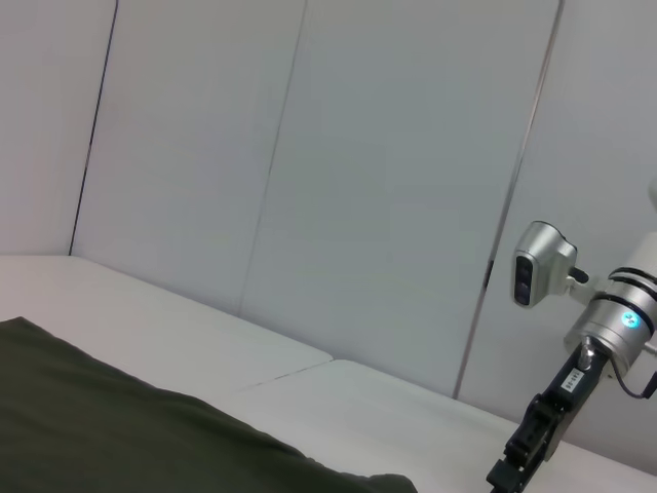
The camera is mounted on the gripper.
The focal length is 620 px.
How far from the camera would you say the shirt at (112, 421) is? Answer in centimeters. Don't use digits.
Fifty-six centimetres
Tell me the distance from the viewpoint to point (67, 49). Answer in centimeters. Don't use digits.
One hundred seven centimetres
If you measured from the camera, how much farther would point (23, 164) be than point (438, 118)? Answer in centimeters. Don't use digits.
Fifteen centimetres
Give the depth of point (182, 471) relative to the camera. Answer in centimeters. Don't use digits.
Fifty centimetres
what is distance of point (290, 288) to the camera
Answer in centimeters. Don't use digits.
One hundred one centimetres
